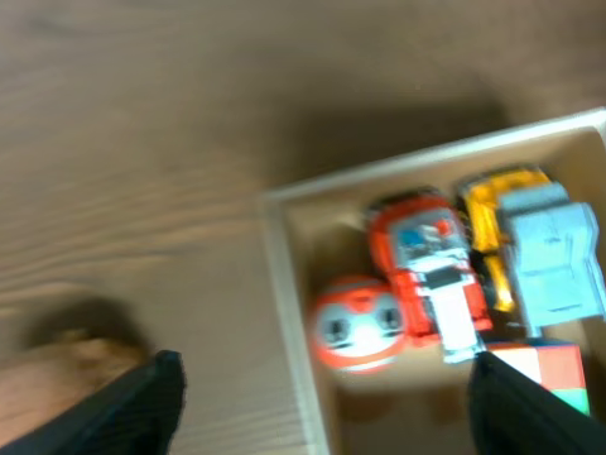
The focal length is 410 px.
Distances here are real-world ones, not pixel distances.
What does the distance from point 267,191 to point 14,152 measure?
0.233 metres

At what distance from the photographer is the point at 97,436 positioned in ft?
0.218

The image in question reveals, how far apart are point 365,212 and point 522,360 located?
15.8 cm

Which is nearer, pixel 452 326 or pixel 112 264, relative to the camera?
pixel 452 326

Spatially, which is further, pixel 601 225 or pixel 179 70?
pixel 179 70

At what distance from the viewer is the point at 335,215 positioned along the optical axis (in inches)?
12.37

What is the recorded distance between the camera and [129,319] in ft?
1.082

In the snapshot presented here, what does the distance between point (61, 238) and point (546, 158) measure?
37.7 centimetres

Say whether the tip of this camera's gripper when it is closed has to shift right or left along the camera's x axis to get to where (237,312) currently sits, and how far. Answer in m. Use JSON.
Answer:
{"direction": "left", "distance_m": 0.053}

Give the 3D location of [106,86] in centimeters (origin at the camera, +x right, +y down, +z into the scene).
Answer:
(-17.2, -12.3, 36.5)

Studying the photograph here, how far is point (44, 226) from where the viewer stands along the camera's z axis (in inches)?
13.93

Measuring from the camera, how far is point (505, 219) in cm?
23.3

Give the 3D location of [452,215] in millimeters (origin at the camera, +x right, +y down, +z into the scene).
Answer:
(88, -7, 236)

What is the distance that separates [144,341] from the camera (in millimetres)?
325

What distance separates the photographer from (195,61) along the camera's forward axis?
1.165ft

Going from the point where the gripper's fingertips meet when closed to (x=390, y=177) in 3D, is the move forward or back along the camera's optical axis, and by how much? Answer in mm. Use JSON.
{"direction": "forward", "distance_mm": 155}

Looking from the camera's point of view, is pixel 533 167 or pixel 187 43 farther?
pixel 187 43

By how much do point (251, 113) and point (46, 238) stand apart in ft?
0.666

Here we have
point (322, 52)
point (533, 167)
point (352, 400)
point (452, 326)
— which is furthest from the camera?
point (322, 52)

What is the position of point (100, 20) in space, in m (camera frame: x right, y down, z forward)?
(-0.183, -0.187, 0.376)

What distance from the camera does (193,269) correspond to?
1.075 ft

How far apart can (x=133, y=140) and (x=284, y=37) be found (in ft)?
0.509

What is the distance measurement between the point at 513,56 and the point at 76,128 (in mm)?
369

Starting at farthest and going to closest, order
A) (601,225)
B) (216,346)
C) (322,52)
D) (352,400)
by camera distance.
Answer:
(322,52) > (216,346) > (352,400) > (601,225)

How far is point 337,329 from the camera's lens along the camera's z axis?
232 mm

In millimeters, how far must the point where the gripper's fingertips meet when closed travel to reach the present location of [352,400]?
220

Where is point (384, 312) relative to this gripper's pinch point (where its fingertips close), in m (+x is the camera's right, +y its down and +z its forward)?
(0.044, 0.015, 0.138)
